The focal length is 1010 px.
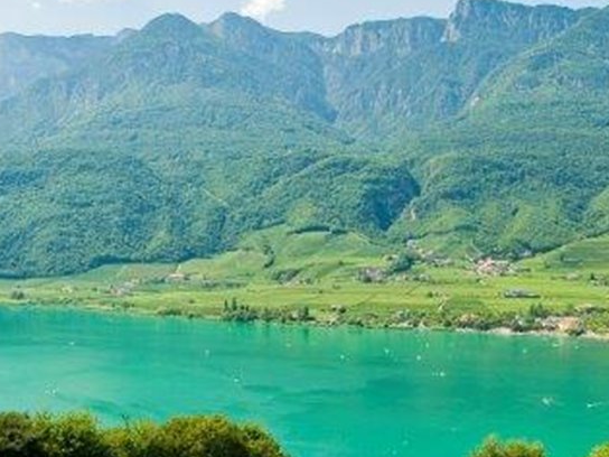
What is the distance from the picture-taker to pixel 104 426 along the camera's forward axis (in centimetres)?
6149

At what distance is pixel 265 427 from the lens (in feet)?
213

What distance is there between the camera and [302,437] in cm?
6223

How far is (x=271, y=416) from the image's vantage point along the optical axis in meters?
68.3

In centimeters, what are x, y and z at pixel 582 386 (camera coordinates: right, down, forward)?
(2095, 1202, 7727)

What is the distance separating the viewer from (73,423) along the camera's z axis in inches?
1472

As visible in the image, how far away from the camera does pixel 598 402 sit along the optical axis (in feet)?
233

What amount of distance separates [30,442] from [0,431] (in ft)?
3.68

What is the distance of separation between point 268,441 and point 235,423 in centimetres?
178

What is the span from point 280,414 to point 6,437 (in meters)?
35.1

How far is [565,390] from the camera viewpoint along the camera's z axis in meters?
76.1

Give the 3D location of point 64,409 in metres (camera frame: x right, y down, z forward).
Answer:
(-16.35, 12.29, 68.15)

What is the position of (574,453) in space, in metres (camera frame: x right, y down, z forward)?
(14.80, 12.37, 56.17)

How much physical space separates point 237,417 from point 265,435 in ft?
85.3

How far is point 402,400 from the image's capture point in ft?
246

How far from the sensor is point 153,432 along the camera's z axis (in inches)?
1556
